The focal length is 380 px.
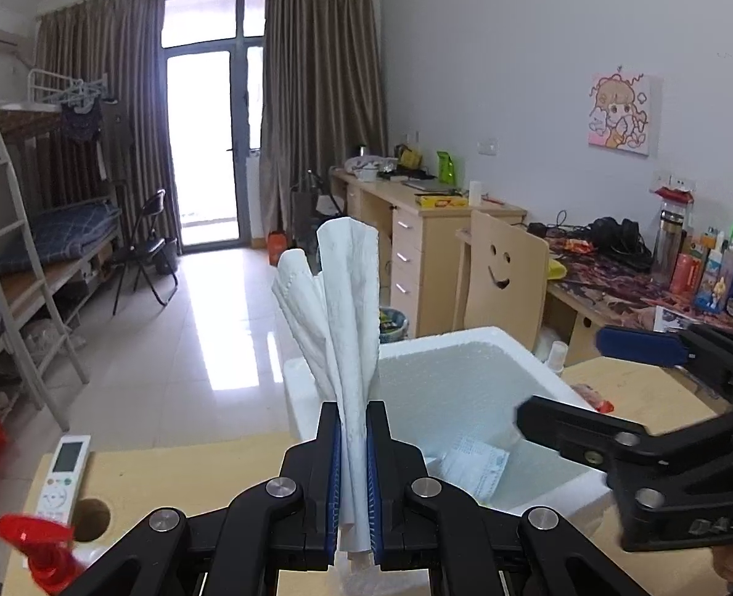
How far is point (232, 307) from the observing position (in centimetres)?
233.6

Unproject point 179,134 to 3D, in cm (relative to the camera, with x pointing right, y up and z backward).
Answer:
(-169.3, 152.7, -295.6)

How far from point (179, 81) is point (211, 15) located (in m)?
0.713

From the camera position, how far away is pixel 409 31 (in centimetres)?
246.5

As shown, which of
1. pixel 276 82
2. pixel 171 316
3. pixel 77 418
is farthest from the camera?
pixel 276 82

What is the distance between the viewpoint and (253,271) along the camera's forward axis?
9.578ft

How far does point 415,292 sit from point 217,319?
1.226m

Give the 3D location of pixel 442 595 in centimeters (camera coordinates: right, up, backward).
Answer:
(1.4, -5.1, -5.0)

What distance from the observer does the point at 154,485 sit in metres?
0.313

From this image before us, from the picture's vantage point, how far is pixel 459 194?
6.201 feet

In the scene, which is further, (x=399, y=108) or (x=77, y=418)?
(x=399, y=108)

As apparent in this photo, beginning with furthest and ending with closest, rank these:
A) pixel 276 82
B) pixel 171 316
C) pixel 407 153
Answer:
pixel 276 82
pixel 407 153
pixel 171 316

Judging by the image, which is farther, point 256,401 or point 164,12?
point 164,12

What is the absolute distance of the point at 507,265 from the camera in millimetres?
955

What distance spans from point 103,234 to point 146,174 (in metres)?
0.724

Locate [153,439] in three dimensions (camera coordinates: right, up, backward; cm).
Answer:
(-84.1, -55.5, -125.9)

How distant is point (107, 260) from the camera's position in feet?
7.943

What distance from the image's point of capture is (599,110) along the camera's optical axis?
44.00 inches

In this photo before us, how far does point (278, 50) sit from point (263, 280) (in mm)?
2053

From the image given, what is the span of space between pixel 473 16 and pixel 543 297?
73.11 inches

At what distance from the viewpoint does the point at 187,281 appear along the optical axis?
274.6 cm

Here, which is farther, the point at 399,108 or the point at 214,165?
the point at 214,165

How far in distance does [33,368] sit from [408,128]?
2945 millimetres
